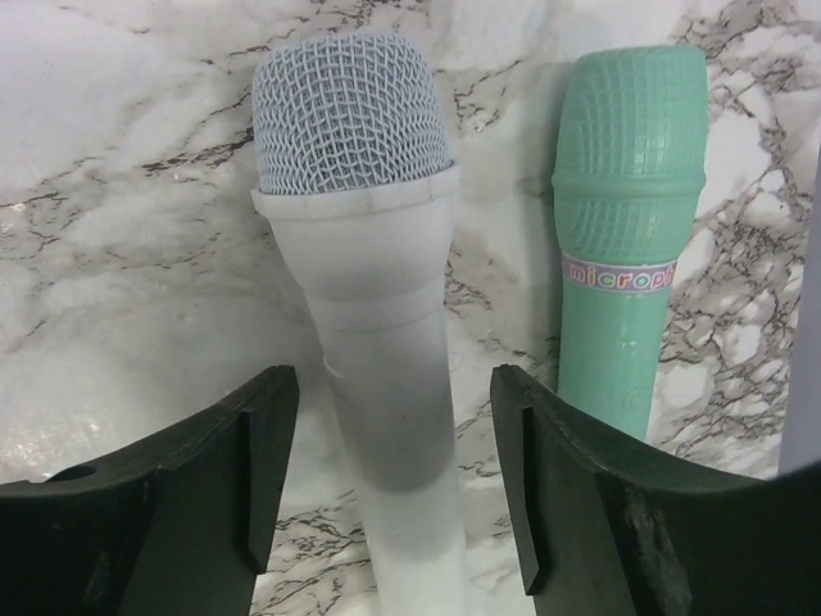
Q1. How far apart sideways are the gripper tips and the green microphone at [629, 257], and in what direction?
A1. 2.9 inches to the right

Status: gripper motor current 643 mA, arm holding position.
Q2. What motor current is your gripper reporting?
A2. My gripper motor current is 643 mA.

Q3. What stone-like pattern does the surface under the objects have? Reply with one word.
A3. Marbled

Q4. how far in front of the tool tip is the green microphone at [629, 257], along the approach
A4. 1.2 inches

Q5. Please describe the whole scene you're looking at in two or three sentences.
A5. A white microphone with a grey mesh head lies between my two black gripper fingers on a white surface with dark veins. To its right is a green toy-like microphone with a pink lettered band around it. A plain grey edge is visible at the far right.

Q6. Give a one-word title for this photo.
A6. Microphones

